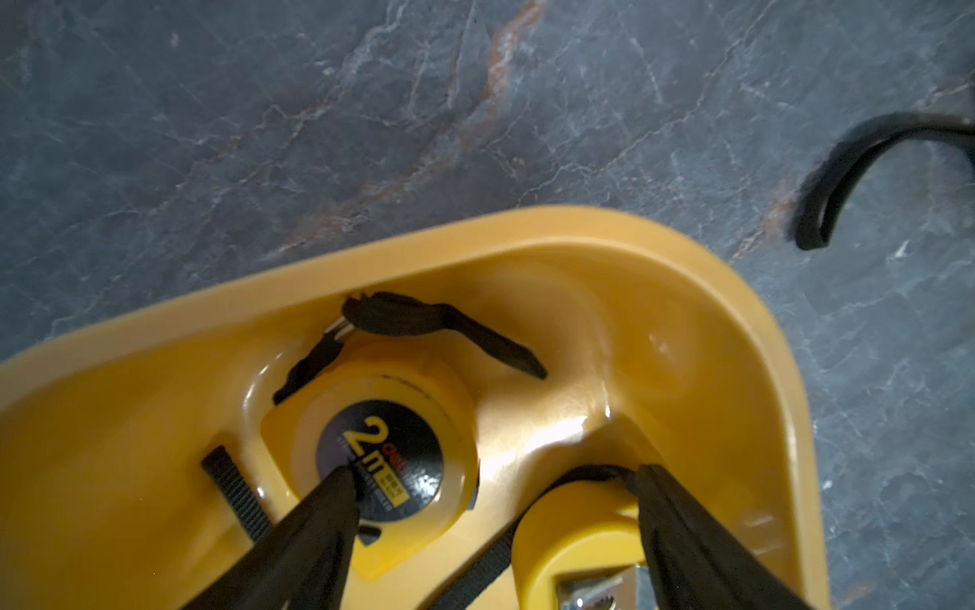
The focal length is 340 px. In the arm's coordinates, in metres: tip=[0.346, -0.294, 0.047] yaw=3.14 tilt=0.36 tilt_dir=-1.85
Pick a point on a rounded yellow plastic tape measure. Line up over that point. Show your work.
Rounded yellow plastic tape measure: at (384, 414)
Spot straight below the gripper: (485, 433)
Gap right in the picture ≈ -0.028 m
Gap up in the picture ≈ 0.022 m
Picture right, in the arm's axes = (cos(yaw), sin(yaw)) = (cos(3.14), sin(3.14)) = (-1.000, 0.002)
Picture up, in the arm's axes = (-sin(yaw), cos(yaw)) = (-0.002, -1.000)
Move = gap right × picture right + gap up × picture up = -0.028 × (-1.000, 0.002) + 0.022 × (-0.002, -1.000) = (0.028, -0.022) m
Target = tip + move = (0.346, -0.294) + (0.028, -0.022) = (0.374, -0.316) m
Distance to move = √(0.028² + (-0.022)²) = 0.036 m
Lined up before the move (within 0.02 m)? 0.036 ≥ 0.02, so no
